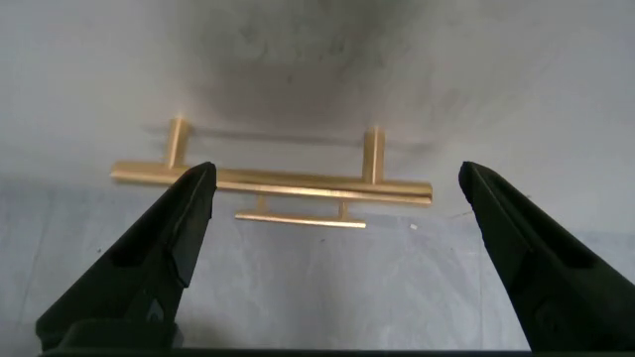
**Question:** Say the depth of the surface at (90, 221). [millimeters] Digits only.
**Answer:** 562

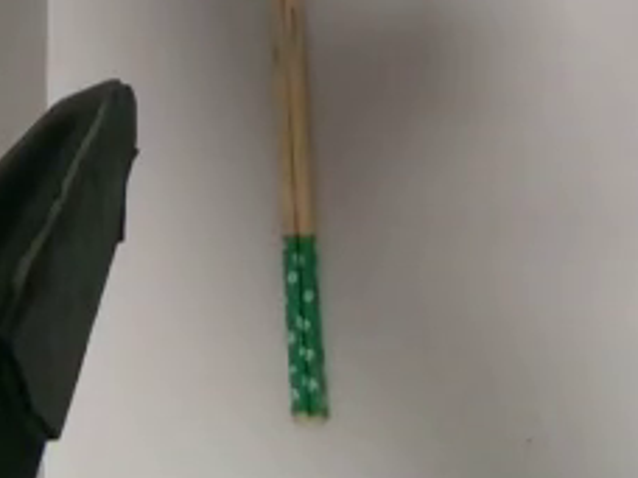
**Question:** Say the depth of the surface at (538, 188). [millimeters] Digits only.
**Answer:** 363

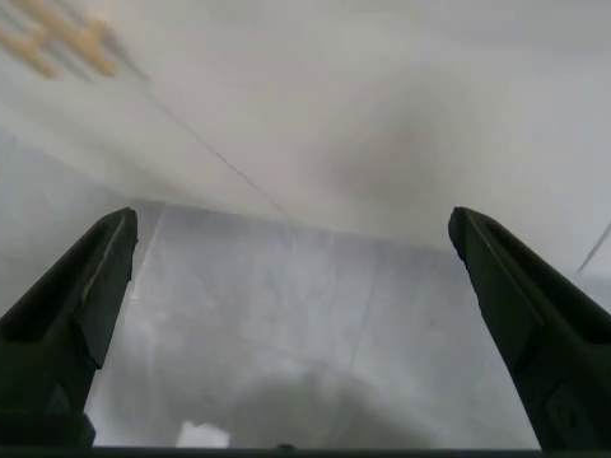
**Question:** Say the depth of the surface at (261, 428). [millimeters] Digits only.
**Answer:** 760

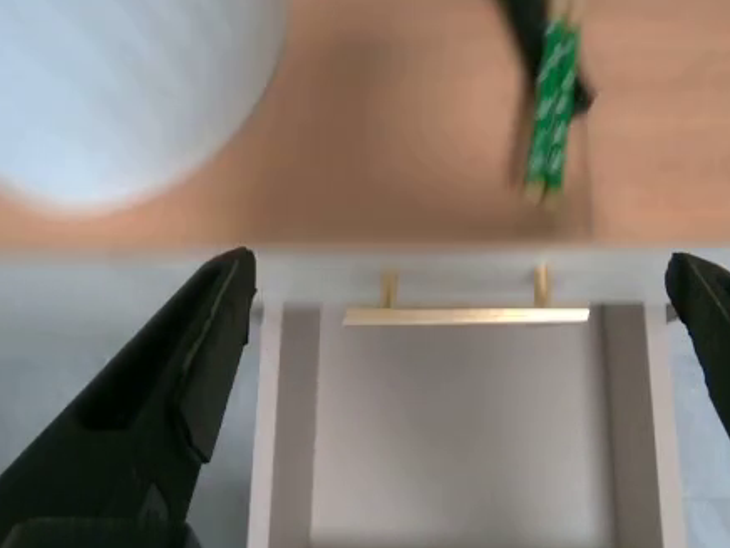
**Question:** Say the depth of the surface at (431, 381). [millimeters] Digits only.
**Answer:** 585

